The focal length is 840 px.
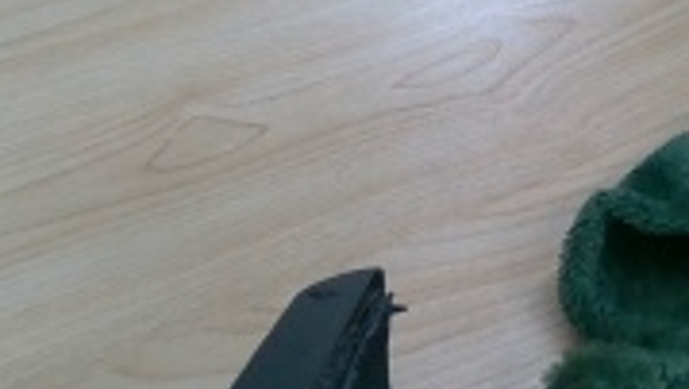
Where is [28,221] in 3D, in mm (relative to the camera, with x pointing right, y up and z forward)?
(-73, -7, 214)

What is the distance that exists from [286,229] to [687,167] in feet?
0.320

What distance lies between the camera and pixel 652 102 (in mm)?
232

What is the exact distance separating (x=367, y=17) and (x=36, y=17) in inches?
3.59

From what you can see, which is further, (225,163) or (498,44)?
(498,44)

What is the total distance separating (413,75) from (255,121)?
4.6 cm

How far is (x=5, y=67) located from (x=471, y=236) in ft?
0.436

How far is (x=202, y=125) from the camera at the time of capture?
0.756ft

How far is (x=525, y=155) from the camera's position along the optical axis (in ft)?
0.725

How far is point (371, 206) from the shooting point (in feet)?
0.697

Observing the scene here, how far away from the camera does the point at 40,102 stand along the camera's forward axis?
9.35 inches

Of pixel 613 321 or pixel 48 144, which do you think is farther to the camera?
pixel 48 144

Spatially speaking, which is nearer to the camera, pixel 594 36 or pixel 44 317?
pixel 44 317

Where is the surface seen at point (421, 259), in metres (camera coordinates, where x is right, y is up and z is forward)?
(0.019, -0.016, 0.202)

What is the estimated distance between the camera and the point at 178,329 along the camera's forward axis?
0.193 meters

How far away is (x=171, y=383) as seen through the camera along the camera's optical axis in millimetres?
185

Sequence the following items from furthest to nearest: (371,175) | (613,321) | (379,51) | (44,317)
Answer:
(379,51)
(371,175)
(44,317)
(613,321)

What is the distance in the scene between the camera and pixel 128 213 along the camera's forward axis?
21.4 centimetres

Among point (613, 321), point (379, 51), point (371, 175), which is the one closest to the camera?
point (613, 321)

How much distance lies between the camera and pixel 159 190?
218 mm

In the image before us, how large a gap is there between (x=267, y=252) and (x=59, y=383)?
5.3 cm

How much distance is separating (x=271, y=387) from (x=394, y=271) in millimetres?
125

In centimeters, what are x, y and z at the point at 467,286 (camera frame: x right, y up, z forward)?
(2.9, -2.2, 19.6)
